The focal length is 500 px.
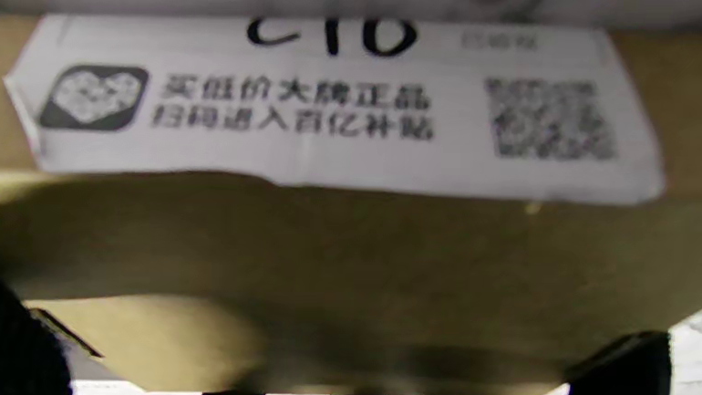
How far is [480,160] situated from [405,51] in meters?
0.019

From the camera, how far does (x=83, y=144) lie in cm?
5.0

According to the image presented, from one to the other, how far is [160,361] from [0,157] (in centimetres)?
7.2

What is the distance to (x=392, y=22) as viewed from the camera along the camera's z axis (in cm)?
6.9

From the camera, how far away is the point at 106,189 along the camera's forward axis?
0.050 m

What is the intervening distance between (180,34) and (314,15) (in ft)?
0.061

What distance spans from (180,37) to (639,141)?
0.054 meters

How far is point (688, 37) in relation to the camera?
0.071m

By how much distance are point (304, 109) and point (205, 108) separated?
11 millimetres

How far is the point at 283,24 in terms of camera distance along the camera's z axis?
6.8cm

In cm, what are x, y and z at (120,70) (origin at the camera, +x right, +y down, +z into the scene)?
(-2.6, -1.4, 5.6)

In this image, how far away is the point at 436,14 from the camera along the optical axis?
7.2 cm

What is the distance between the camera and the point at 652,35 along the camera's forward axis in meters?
0.072

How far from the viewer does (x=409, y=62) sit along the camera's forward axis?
61 mm

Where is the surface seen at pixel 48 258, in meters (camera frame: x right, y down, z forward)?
(-0.040, 0.008, 0.063)

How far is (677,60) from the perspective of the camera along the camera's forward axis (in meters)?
0.066

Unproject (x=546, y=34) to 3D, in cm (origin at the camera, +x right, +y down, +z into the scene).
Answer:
(2.6, -2.1, 7.0)
